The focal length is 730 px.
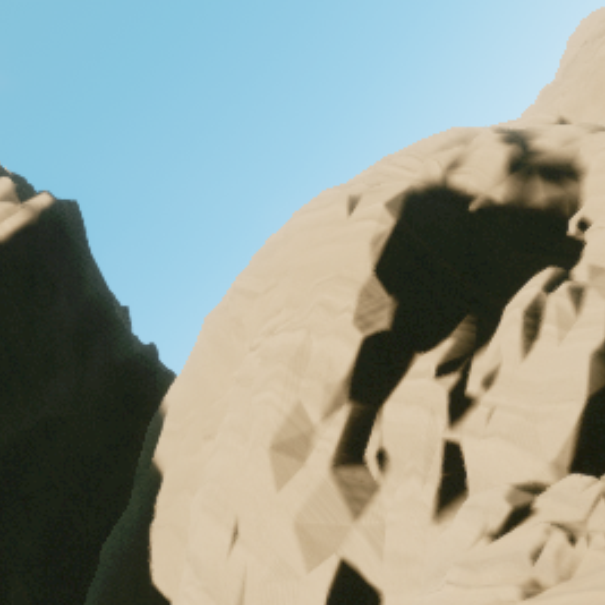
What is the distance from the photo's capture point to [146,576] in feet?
65.5

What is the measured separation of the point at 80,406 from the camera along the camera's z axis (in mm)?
31088

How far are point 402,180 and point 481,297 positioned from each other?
207 inches

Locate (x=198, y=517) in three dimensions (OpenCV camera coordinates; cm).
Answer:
(-227, 445, 1731)

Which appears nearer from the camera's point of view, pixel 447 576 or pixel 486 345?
pixel 447 576

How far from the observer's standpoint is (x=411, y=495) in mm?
14747

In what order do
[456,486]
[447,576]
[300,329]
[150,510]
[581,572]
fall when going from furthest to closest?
[150,510] → [300,329] → [456,486] → [447,576] → [581,572]

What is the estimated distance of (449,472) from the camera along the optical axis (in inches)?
582

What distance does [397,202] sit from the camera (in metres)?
19.3

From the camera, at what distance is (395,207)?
18999mm

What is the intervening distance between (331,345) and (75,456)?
53.6ft

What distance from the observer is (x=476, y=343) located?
16.6 m

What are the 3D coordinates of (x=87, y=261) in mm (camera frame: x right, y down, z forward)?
(-10580, -2292, 36229)

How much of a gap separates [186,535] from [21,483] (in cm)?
1042

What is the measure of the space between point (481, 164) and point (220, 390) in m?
9.99

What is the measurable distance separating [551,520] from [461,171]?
38.2ft

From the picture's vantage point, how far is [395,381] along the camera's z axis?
53.3ft

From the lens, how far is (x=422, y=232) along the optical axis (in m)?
18.8

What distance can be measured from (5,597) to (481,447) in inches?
666

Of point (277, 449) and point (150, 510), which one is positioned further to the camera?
point (150, 510)

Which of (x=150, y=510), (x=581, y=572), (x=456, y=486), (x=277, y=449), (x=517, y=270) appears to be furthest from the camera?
(x=150, y=510)

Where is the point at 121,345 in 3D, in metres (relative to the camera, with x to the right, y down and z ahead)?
(-8.36, 1.63, 34.87)

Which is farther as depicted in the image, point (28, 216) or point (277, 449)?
point (28, 216)
